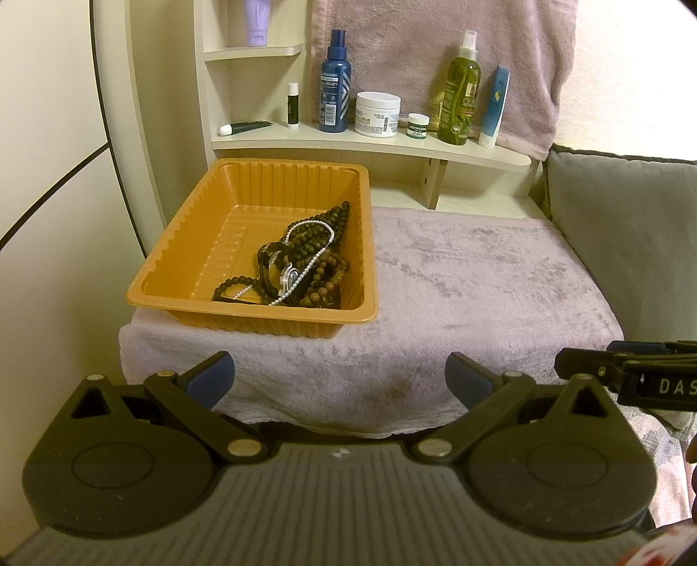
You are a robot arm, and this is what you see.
the pink towel located at (436,61) distance from the spot at pixel (613,303) (m): 0.437
farther from lens, the white jar located at (377,114) or the jewelry located at (301,266): white jar
nearest to cam (the small green-labelled pot located at (418,125)|the orange ribbed tray located at (196,244)): orange ribbed tray
the pink towel located at (436,61) z distance from camera (m): 0.389
the dark tube located at (246,127) observed depth (m): 0.423
the spot at pixel (492,200) depth value (m): 0.530
the spot at pixel (460,165) depth value (m): 0.520
the lip balm stick located at (292,105) to the small green-labelled pot located at (418,125) dist (m): 0.183
